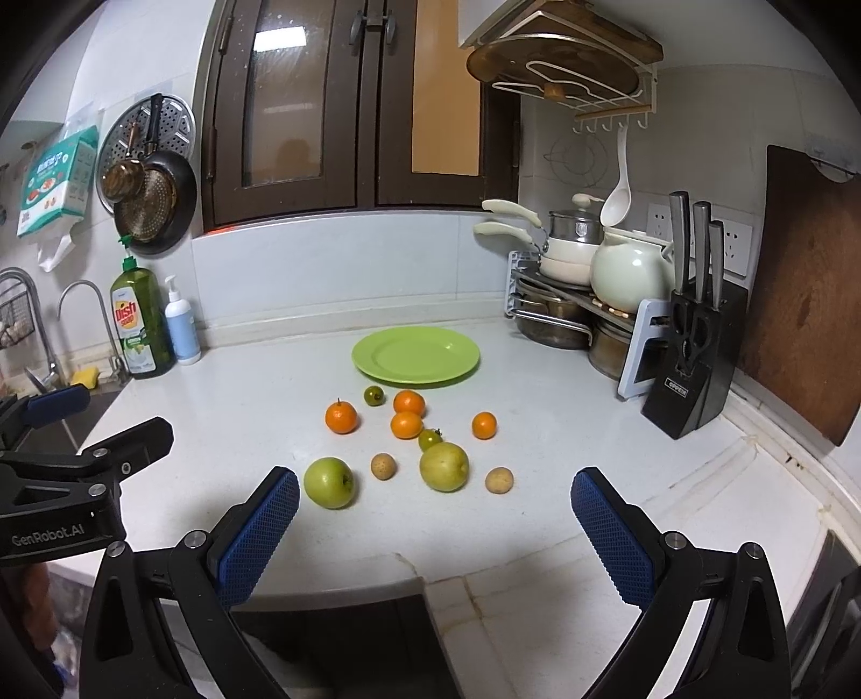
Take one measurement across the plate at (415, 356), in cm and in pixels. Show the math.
Actual size ≈ 22.2 cm
Edge pixels: (351, 357), (480, 357)
Size in pixels = 480 - 351 = 129 px
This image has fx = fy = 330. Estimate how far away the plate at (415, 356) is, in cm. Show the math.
Depth = focal length * actual size / size in pixels = 330 * 22.2 / 129 = 56.8 cm
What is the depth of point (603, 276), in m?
0.47
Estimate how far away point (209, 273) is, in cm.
57.1
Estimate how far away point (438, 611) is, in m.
0.21
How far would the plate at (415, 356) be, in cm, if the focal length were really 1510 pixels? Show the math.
Depth = focal length * actual size / size in pixels = 1510 * 22.2 / 129 = 259.9 cm
